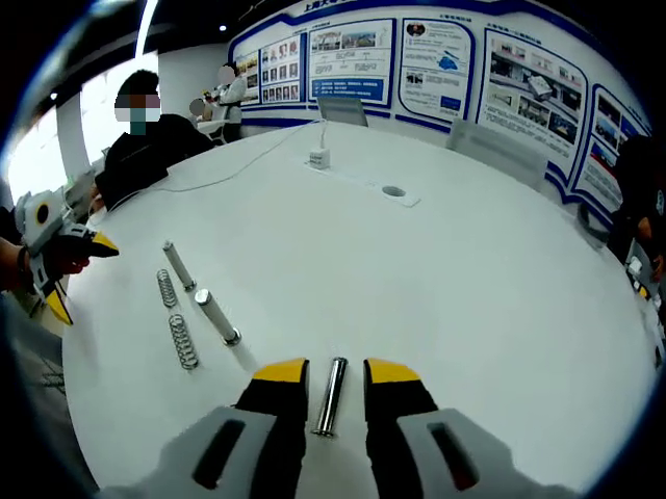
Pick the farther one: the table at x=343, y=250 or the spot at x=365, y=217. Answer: spot at x=365, y=217
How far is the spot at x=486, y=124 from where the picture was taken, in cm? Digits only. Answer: 124.1
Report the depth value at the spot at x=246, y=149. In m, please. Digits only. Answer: 0.590
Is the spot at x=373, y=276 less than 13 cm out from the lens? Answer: No
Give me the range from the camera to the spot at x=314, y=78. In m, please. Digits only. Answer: 2.034
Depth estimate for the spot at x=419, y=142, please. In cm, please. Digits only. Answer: 72.2
